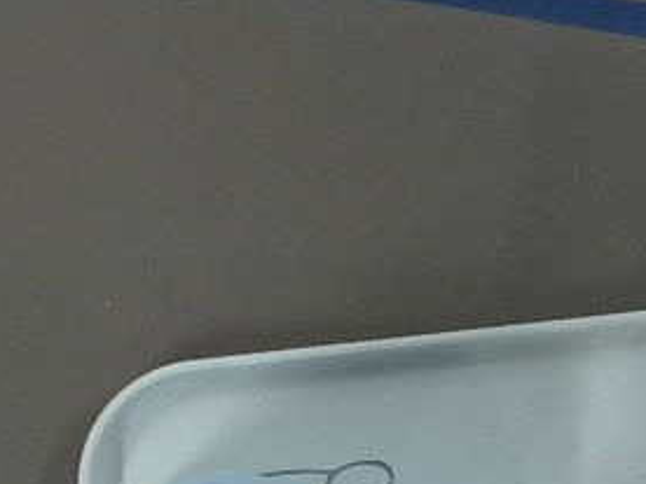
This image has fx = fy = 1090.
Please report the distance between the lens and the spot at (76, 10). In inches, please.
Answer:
11.7 in
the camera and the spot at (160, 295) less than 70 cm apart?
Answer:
Yes
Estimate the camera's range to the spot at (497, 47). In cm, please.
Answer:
32.0 cm
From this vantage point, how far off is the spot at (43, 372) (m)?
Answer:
0.296 m
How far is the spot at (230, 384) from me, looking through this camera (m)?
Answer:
0.303 m
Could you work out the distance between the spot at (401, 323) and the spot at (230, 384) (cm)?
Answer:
5.2 cm
